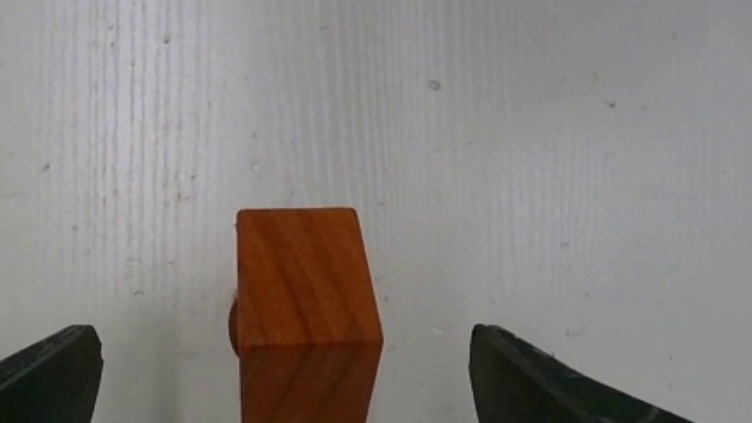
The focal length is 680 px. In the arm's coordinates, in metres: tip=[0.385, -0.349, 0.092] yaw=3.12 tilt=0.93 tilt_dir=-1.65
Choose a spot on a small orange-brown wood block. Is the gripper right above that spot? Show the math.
Small orange-brown wood block: at (307, 341)
Where the gripper would land: (279, 342)
Gap right in the picture ≈ 0.005 m
Gap up in the picture ≈ 0.001 m
Picture right, in the arm's axes = (cos(yaw), sin(yaw)) = (cos(3.12), sin(3.12)) = (-1.000, 0.022)
Picture up, in the arm's axes = (-sin(yaw), cos(yaw)) = (-0.022, -1.000)
Move = gap right × picture right + gap up × picture up = 0.005 × (-1.000, 0.022) + 0.001 × (-0.022, -1.000) = (-0.005, -0.001) m
New position = tip + move = (0.385, -0.349) + (-0.005, -0.001) = (0.380, -0.350) m
Length of the move = √((-0.005)² + (-0.001)²) = 0.005 m
Lined up (within 0.02 m)? 0.005 < 0.02, so yes
